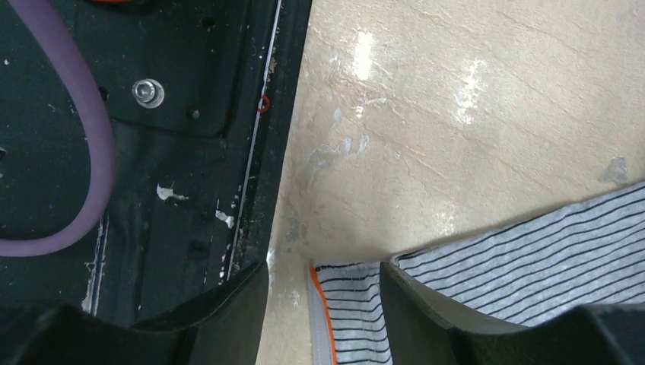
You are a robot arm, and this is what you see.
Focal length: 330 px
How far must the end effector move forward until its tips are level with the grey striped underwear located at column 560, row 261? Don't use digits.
two centimetres
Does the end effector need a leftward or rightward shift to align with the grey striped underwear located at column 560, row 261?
right
